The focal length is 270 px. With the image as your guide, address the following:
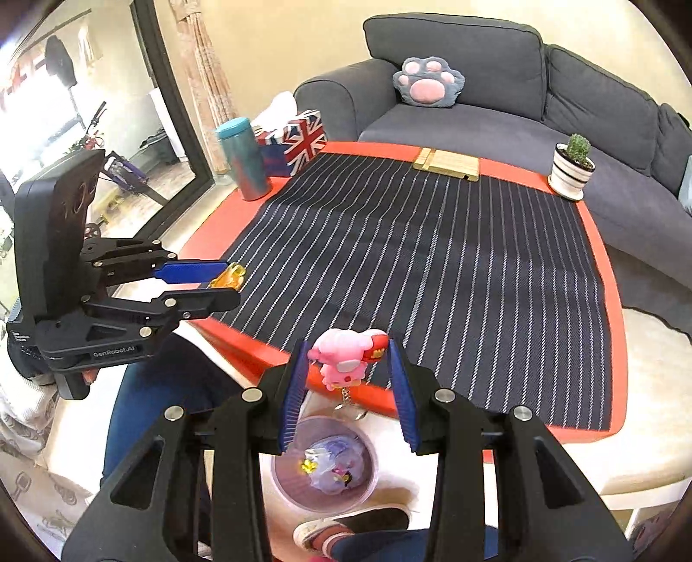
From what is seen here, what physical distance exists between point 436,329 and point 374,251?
0.134 meters

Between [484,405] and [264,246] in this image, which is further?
[264,246]

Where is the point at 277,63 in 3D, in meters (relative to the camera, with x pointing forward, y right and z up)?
(0.951, -0.335, 1.064)

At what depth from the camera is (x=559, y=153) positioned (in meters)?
0.343

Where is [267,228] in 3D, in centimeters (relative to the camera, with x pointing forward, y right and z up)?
(41.3, -12.6, 8.4)

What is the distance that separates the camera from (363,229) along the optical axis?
37.6 cm

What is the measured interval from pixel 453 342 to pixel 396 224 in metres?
0.185

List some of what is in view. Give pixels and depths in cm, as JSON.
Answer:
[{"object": "pink figure keychain", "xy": [341, 356], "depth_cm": 11.8}, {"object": "bin", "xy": [325, 465], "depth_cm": 53.8}, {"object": "orange turtle toy", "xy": [227, 276], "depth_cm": 17.4}]

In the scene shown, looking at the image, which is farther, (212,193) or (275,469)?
(212,193)

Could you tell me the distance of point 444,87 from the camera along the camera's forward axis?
75.9 cm

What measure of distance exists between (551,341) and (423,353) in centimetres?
15.9

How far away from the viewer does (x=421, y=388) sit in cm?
8.5

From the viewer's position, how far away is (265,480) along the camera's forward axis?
547mm

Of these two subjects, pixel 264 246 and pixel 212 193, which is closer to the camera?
pixel 264 246

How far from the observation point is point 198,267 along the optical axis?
6.84 inches

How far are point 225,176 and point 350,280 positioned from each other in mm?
1556

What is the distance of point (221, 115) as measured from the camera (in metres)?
1.122

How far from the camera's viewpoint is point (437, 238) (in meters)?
0.344
